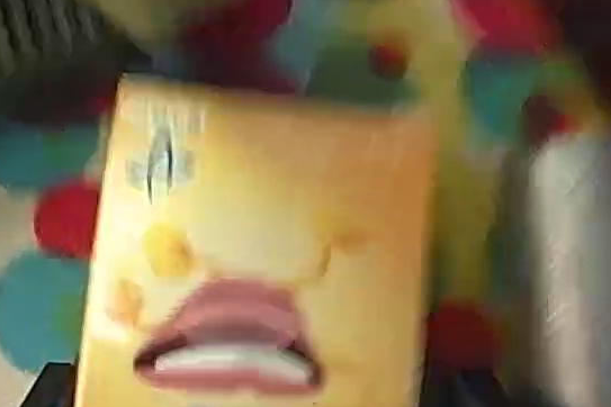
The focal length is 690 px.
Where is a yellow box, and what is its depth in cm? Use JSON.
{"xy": [249, 364], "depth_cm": 10.0}
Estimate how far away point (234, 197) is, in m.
0.11
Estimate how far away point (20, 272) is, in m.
0.13
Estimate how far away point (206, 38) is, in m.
0.15
